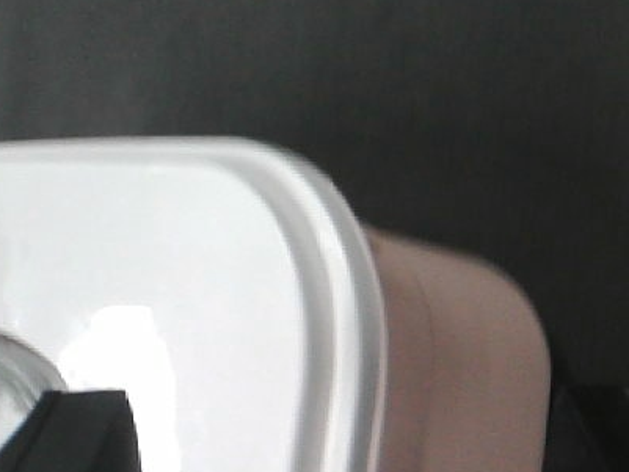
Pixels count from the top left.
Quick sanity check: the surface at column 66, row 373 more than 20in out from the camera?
nope

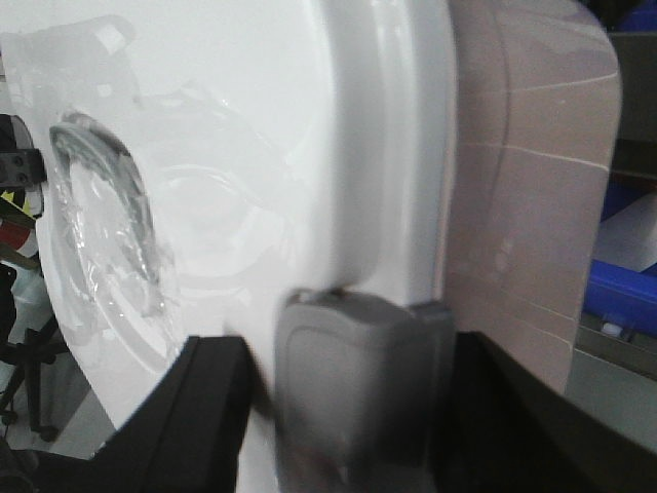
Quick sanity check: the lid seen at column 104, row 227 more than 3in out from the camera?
yep

